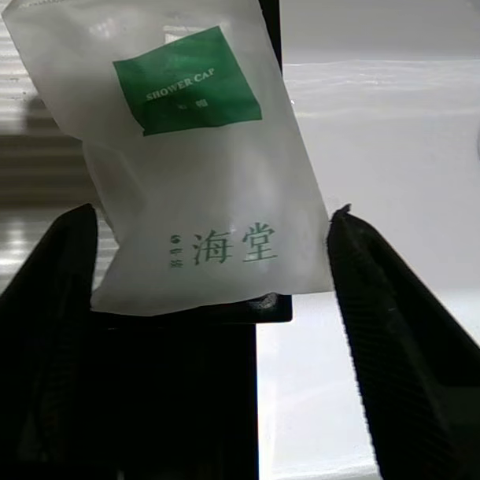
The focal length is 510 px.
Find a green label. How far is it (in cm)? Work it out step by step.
Position in the image: (186, 89)
Edges: (131, 110), (240, 71)
Span in pixels = sqrt((240 - 131)**2 + (110 - 71)**2) = 116 px
Physical span ~ 2.9 cm
Distance = focal length * physical span / span in pixels = 510 * 2.9 / 116 = 12.8 cm
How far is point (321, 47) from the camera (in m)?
0.327
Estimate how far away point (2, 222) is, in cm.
13.5
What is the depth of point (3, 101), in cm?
13.4
